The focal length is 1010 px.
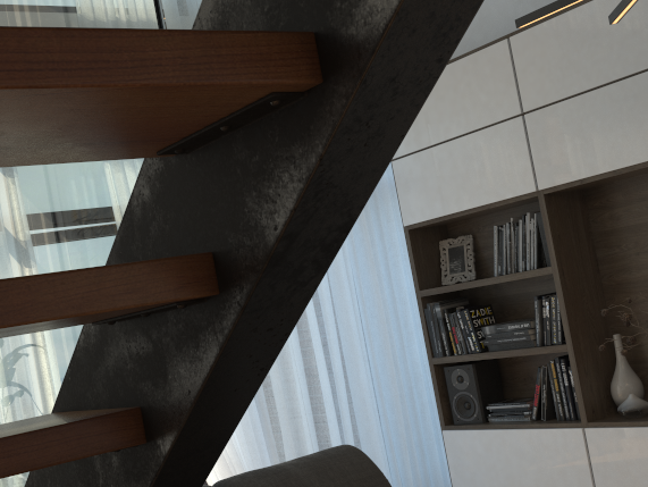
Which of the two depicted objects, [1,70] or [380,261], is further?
[380,261]

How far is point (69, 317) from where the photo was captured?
104 centimetres

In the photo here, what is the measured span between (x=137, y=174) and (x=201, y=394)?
33 centimetres

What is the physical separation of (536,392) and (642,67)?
175 cm

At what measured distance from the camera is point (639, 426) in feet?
15.6

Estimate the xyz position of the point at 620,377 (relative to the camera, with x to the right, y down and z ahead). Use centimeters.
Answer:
(145, 66, 501)

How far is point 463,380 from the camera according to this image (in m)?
5.68

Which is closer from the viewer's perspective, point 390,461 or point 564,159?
point 564,159

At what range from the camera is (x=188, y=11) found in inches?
48.4

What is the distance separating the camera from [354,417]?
19.4ft

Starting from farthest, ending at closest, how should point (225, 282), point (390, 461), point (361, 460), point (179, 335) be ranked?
point (390, 461) > point (361, 460) > point (179, 335) > point (225, 282)

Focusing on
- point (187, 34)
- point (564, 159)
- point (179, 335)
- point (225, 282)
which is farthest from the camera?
point (564, 159)

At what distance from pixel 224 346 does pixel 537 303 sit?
4.19 m

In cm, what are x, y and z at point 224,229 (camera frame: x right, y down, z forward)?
(-11, -2, 114)

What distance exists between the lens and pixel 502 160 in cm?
523

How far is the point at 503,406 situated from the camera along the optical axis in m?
5.51

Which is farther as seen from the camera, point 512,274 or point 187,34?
point 512,274

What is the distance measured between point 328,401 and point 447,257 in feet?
3.59

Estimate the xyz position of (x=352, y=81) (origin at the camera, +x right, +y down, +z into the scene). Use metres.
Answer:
(0.03, -0.15, 0.94)

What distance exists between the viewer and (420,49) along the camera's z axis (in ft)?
3.09

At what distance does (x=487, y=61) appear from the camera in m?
5.24

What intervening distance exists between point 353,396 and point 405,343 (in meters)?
0.50

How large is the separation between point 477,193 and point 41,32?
469 centimetres
